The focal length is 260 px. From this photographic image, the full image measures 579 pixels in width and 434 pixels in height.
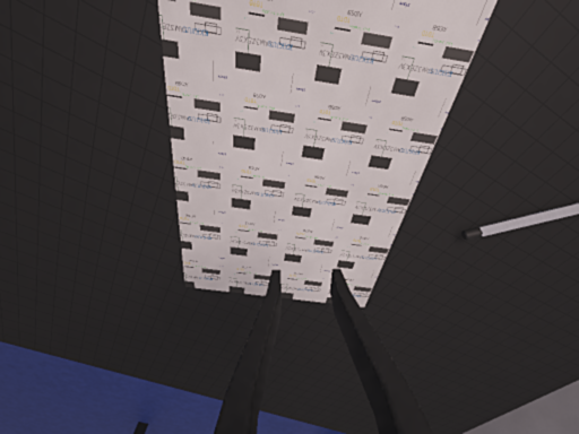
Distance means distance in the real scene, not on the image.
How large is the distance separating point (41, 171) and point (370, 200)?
0.955ft

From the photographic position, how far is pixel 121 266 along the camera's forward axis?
28.1cm

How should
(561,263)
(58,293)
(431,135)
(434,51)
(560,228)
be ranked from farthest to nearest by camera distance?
(58,293) → (561,263) → (560,228) → (431,135) → (434,51)

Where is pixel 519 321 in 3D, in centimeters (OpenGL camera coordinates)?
(28.1, -12.8, -31.4)

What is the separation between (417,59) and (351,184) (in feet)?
0.327

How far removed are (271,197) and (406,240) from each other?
140 millimetres

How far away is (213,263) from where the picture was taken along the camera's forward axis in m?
0.276

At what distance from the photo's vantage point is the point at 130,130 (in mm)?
205

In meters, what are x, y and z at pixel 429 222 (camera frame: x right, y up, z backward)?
(0.132, -0.005, -0.244)

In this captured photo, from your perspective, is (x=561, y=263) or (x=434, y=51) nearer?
(x=434, y=51)

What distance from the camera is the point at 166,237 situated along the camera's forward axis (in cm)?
26.0

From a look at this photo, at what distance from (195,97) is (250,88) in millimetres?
42

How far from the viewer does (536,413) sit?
403mm

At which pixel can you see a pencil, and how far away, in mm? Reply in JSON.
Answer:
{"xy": [520, 222], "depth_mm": 232}

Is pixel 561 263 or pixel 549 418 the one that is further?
pixel 549 418

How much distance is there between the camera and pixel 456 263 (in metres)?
0.269

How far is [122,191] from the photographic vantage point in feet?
0.767

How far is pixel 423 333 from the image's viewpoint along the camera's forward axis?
0.330 meters
